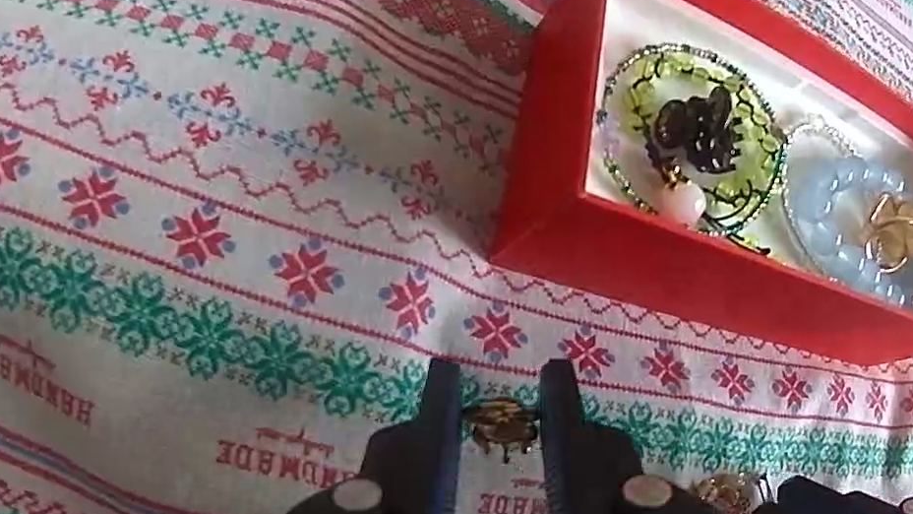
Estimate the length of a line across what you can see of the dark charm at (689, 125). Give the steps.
True span ≈ 2.0 cm
Edge pixels: (684, 99), (699, 171)
Span in the image = √((699 - 684)² + (171 - 99)²) = 74 px
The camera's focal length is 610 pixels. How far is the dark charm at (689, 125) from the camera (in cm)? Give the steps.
Distance = focal length × true span / span in the image = 610 × 2.0 / 74 = 16.5 cm
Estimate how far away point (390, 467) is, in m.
0.09
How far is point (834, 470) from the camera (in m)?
0.19
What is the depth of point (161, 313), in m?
0.12
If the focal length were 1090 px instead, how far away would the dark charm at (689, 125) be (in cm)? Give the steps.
Distance = focal length × true span / span in the image = 1090 × 2.0 / 74 = 29.5 cm
